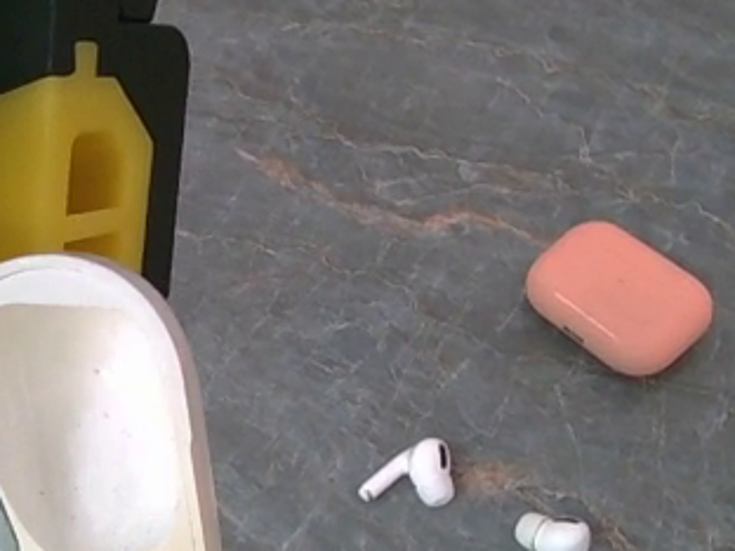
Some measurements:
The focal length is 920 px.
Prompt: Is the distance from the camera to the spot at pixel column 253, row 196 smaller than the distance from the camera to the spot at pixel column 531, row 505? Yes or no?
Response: no

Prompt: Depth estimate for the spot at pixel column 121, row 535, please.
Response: approximately 0.080 m

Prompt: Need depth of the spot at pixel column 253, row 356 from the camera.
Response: approximately 0.356 m

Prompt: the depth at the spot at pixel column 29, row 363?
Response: approximately 0.079 m

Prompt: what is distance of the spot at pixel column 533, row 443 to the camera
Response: approximately 0.330 m

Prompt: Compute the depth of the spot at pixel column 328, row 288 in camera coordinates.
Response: approximately 0.372 m

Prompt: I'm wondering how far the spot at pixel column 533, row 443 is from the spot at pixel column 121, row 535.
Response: approximately 0.265 m

